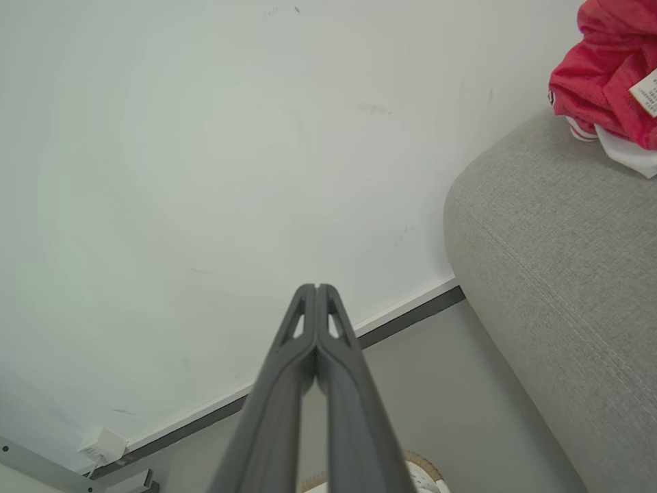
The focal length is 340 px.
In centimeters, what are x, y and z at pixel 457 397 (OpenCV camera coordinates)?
(22.1, 26.0, 56.1)

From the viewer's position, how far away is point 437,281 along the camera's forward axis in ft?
2.29

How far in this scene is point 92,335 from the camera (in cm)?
70.4

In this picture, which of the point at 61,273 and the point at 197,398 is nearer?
the point at 61,273

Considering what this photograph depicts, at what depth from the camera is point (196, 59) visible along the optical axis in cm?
48.1

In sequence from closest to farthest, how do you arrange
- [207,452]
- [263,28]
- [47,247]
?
[263,28]
[47,247]
[207,452]

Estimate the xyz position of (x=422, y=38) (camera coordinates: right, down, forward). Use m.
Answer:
(0.130, -0.290, 0.487)

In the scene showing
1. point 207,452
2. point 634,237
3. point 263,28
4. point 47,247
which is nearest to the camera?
point 634,237

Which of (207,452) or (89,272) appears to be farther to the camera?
(207,452)

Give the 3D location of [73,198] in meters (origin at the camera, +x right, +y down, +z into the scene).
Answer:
(-0.437, -0.082, 0.560)

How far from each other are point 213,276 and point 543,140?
0.56 meters

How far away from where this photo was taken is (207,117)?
1.698 feet

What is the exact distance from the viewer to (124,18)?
452 millimetres

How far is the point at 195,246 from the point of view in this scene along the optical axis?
0.62m

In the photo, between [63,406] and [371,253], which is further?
[63,406]

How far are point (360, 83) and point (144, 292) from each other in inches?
21.85

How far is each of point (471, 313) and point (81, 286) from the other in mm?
785

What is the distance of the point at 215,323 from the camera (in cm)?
71.0

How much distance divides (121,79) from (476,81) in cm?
51.9

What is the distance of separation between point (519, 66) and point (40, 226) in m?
0.83

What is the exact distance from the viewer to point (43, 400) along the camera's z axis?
79.7 centimetres

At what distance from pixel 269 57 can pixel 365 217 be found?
291 millimetres

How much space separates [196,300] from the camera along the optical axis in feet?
2.22
